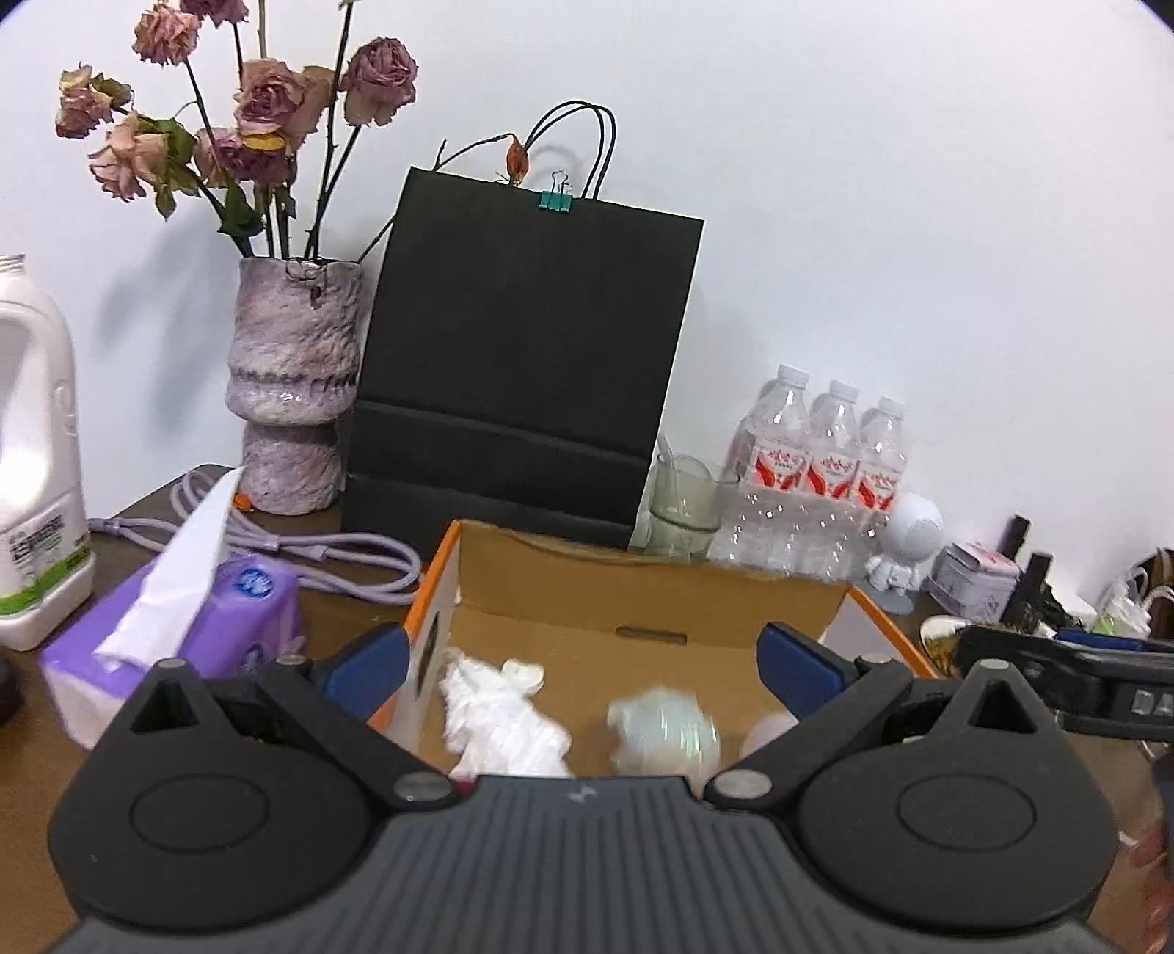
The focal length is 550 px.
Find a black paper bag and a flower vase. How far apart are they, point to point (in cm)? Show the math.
Black paper bag: pixel (514, 368), depth: about 43.4 cm
Flower vase: pixel (294, 390), depth: about 42.7 cm
Gap across the image: about 19.7 cm
Depth gap = 43.4 - 42.7 = 0.7 cm
Distance = sqrt(gap across the image^2 + depth gap^2) = sqrt(19.7^2 + 0.7^2) = 19.7 cm
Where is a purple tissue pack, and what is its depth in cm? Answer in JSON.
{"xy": [184, 632], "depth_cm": 18.4}
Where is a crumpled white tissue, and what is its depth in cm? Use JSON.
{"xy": [503, 723], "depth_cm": 26.3}
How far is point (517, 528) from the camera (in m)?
0.468
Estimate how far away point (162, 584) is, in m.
0.195
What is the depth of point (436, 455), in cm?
44.8
